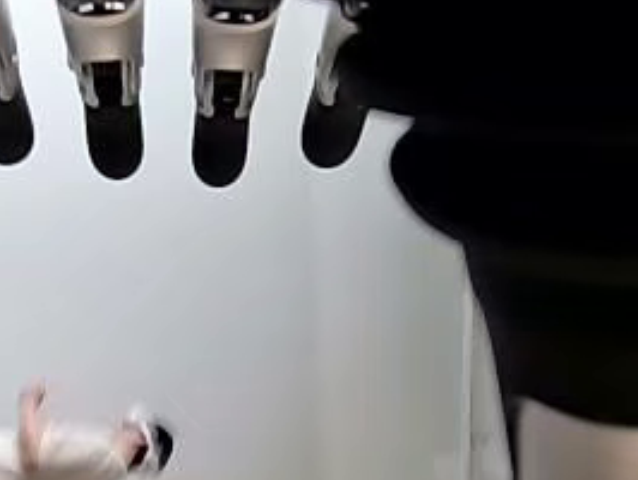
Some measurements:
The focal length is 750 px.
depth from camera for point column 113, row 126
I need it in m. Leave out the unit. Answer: 0.17
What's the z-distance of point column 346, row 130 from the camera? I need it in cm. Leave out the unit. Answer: 17
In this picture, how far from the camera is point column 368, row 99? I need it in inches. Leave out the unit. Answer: 3
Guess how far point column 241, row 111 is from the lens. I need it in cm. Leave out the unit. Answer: 16
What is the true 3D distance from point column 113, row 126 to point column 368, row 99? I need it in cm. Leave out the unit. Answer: 12
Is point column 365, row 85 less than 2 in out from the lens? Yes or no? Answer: no
